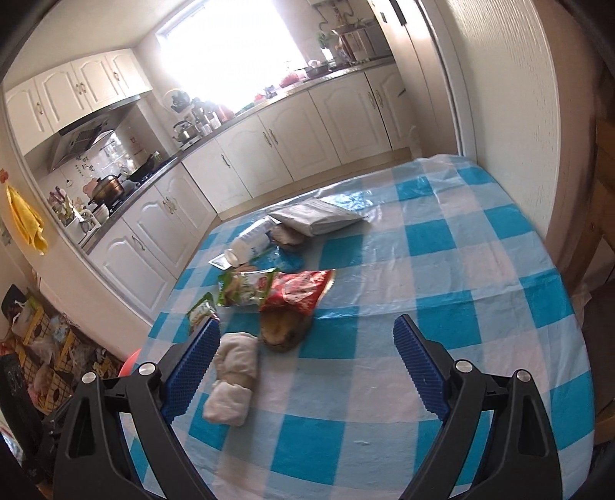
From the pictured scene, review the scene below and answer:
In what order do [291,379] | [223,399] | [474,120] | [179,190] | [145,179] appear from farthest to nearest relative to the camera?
[179,190] → [145,179] → [474,120] → [291,379] → [223,399]

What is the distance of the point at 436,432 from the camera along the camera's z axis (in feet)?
0.373

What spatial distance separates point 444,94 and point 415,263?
68.1 cm

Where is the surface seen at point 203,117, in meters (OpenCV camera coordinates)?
(-0.983, -1.280, 1.774)

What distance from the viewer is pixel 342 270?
273 millimetres

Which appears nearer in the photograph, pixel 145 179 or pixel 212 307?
pixel 212 307

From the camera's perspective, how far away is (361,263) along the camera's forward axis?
0.881 feet

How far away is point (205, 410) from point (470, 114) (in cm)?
52.0

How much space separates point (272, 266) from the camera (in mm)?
318

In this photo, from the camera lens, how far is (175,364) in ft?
0.232

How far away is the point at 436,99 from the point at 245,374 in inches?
37.96

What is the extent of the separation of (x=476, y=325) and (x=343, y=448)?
0.145 metres

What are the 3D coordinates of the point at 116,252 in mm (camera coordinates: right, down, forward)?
(-1189, -18, 1106)

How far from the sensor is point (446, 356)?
73 mm

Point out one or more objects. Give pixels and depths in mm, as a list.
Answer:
- grey flat pouch (319,217): 314 mm
- green-and-white snack bag (242,287): 271 mm
- brown flattened scrap (283,327): 226 mm
- red snack wrapper (298,292): 225 mm
- white plastic bottle (250,242): 333 mm

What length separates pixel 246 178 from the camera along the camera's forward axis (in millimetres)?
1855

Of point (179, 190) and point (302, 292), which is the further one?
point (179, 190)

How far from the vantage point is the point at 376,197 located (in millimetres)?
355
